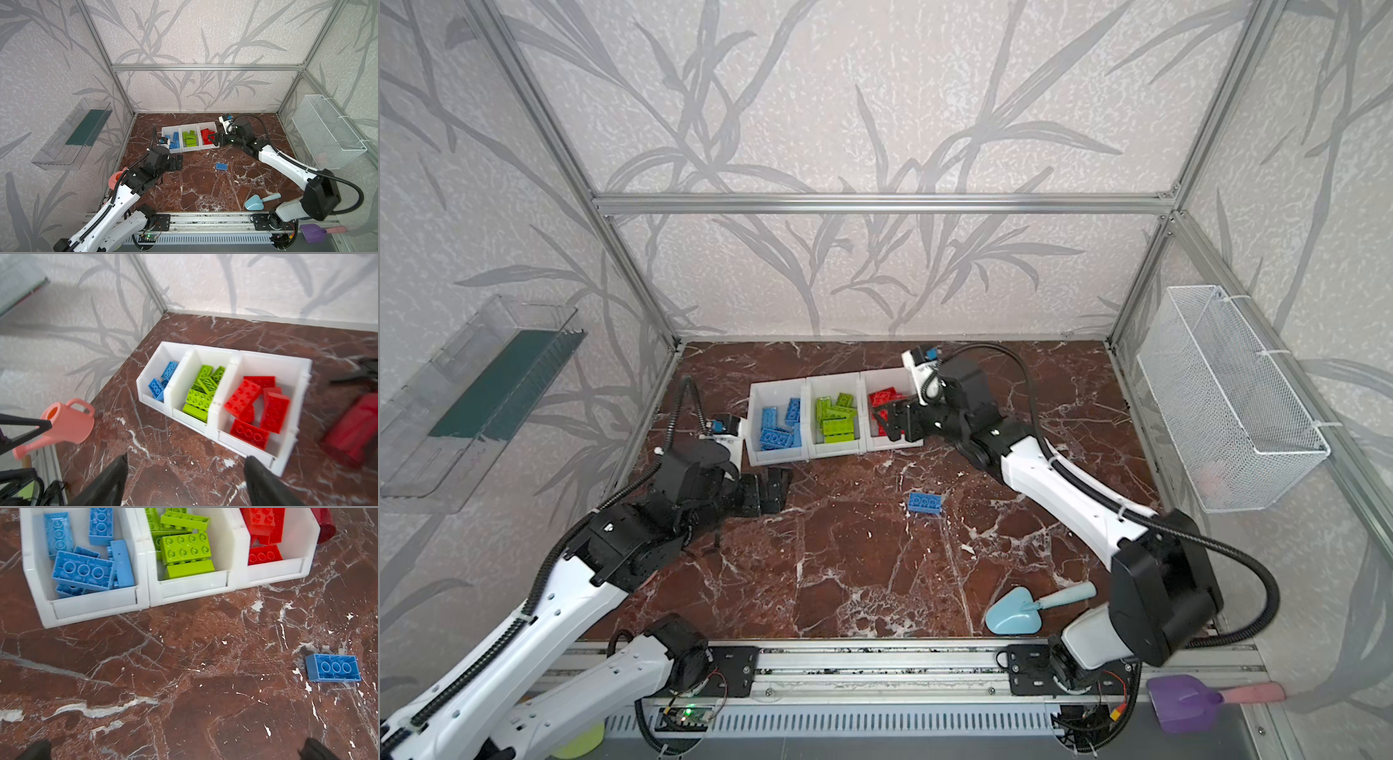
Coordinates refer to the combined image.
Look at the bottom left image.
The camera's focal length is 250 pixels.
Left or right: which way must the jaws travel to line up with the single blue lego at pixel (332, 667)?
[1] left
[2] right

2

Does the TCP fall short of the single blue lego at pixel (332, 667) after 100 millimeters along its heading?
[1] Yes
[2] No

1

